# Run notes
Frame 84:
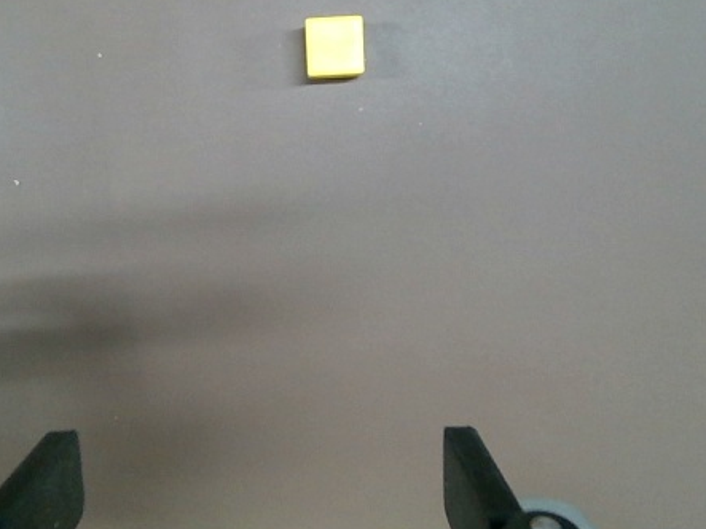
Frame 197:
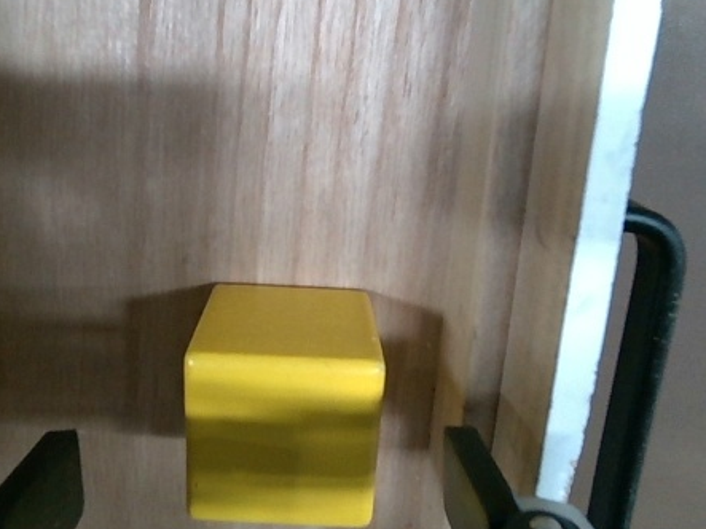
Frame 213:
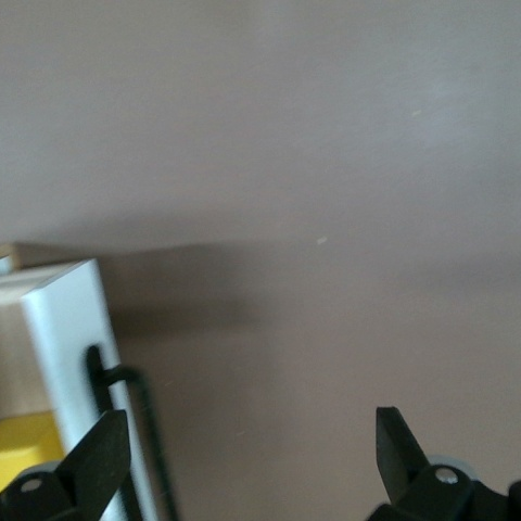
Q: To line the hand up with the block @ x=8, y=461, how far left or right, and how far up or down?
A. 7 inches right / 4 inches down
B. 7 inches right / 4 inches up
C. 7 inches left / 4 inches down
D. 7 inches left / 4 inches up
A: C
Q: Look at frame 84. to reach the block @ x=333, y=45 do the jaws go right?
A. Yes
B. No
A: A
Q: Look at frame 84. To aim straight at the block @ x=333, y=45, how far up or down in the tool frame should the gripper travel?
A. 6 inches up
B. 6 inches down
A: A
